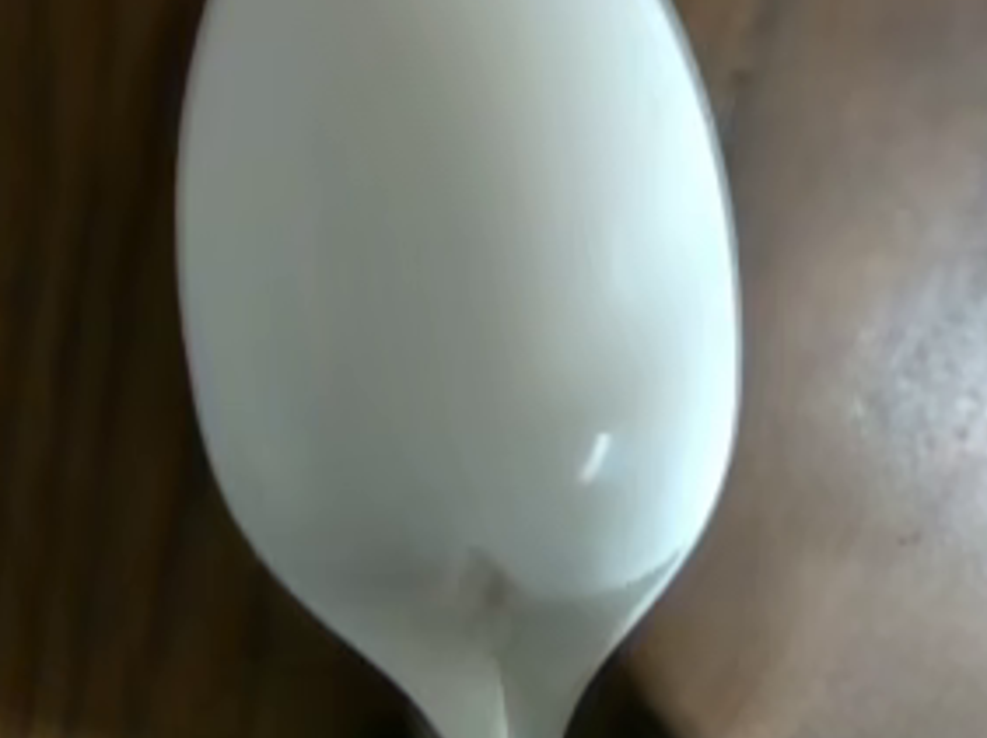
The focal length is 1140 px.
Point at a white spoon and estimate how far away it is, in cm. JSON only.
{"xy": [463, 292], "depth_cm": 7.3}
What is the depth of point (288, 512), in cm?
7.9
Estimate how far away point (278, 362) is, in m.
0.07
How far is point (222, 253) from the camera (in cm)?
7.3
